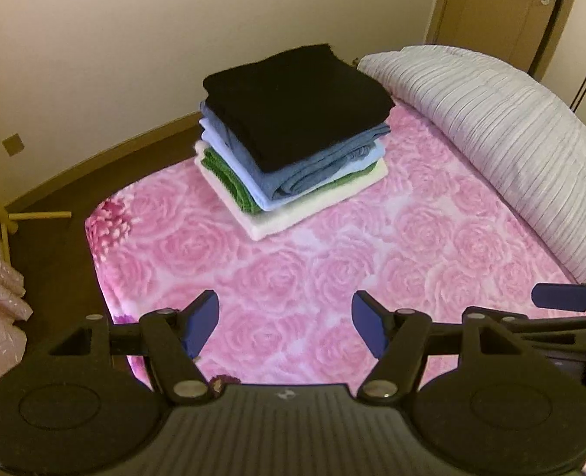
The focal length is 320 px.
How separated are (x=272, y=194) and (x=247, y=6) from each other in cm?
114.8

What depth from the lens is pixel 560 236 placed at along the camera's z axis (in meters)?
0.588

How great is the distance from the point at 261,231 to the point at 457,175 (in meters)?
0.533

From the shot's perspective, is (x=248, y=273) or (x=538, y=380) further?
(x=248, y=273)

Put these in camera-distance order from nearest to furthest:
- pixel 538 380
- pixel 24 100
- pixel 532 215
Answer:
pixel 538 380, pixel 532 215, pixel 24 100

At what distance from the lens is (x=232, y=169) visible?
0.529 meters

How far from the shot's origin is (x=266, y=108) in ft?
1.557

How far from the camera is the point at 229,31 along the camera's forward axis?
1.180 m

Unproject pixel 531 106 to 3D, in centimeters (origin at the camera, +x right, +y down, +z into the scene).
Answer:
(72.3, -38.3, 71.5)

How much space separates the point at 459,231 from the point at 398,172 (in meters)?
0.200

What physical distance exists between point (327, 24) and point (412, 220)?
1.306 m

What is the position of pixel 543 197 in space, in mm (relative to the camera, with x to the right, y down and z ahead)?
(616, -89, 612)

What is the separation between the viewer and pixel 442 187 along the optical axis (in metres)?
0.719

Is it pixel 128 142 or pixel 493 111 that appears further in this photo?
pixel 128 142

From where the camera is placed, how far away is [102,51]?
927mm

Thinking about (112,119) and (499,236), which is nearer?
(499,236)

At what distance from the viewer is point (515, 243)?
2.119 feet

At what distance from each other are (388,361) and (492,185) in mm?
851

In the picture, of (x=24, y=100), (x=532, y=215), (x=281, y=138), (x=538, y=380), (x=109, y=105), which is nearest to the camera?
(x=538, y=380)

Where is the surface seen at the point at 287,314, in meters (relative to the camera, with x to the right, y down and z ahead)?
(-0.009, 0.124, 0.519)

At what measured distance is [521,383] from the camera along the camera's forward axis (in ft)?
0.183

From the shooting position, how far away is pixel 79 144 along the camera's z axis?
1.160 meters

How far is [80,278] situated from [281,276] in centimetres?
92.8
